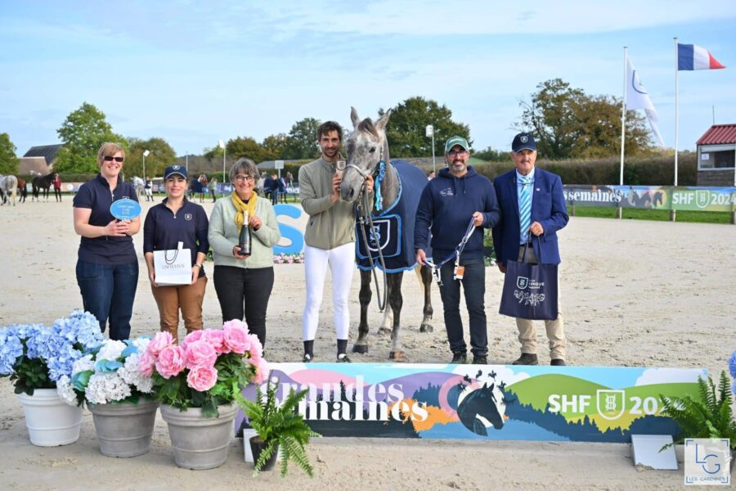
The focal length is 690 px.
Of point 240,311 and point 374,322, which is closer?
point 240,311

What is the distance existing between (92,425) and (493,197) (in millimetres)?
3528

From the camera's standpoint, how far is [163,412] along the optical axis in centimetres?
393

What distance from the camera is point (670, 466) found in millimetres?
3951

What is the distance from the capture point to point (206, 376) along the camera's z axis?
3.79 m

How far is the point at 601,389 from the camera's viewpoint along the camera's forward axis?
4238 mm

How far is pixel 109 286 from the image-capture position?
17.6 ft

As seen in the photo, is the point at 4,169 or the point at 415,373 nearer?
the point at 415,373

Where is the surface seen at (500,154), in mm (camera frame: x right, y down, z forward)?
(12122, -8369, 63406)

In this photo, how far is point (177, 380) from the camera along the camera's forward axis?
3.86 m

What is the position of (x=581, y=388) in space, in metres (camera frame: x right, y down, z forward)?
(1.30, 0.87, 4.23)

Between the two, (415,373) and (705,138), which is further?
(705,138)

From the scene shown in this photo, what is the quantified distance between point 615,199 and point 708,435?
77.5ft

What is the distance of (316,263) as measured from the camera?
18.9 ft

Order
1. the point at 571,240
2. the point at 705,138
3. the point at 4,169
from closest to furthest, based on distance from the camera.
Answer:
1. the point at 571,240
2. the point at 705,138
3. the point at 4,169

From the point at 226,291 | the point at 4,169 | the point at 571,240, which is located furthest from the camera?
the point at 4,169

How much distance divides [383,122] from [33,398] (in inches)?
137

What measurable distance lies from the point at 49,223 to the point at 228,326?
822 inches

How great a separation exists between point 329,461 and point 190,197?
38.6m

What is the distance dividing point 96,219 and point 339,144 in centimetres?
203

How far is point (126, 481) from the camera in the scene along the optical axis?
3760 millimetres

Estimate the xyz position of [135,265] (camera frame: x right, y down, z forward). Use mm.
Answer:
(-1854, 160, 5504)

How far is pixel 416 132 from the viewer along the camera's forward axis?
216 ft
